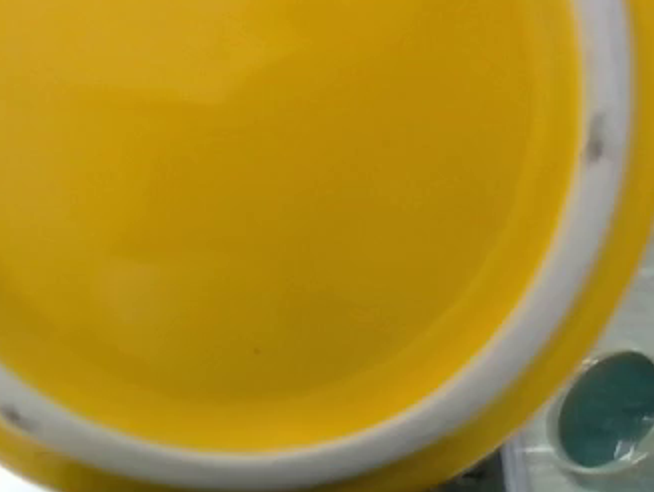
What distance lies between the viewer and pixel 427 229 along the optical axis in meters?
0.08

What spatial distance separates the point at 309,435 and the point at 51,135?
3.8 centimetres

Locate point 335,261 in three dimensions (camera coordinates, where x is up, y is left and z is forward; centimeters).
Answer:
(-0.2, -0.1, 7.7)

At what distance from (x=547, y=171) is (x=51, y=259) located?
0.05 m

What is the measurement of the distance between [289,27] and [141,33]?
14 mm

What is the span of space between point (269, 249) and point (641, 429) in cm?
51.1

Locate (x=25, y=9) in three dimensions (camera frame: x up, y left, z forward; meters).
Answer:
(0.022, 0.028, 0.074)

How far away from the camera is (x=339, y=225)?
0.08 m

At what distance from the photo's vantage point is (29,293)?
78 millimetres

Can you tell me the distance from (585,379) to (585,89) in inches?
19.38

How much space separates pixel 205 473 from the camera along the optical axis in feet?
0.24

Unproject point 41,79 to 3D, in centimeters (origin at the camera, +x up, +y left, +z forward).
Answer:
(1.6, 2.7, 7.5)

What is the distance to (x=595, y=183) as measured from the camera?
74 mm

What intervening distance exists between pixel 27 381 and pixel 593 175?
2.22 inches

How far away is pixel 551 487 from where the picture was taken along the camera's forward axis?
0.59 meters

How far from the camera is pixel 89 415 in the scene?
0.07 meters

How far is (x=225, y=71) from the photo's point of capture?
75mm

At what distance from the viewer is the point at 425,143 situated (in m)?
0.08
